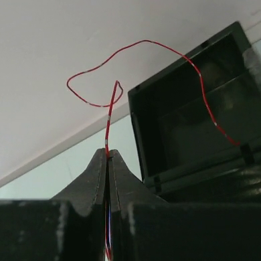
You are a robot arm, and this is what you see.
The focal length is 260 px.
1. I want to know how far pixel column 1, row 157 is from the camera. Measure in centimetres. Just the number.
59.6
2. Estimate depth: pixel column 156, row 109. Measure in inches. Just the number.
13.8
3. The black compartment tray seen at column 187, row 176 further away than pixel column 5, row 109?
No.
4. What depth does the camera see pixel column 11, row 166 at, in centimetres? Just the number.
65.4
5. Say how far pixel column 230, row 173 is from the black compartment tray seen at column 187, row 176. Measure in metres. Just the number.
0.039
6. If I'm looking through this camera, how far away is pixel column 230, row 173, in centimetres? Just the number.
21.9
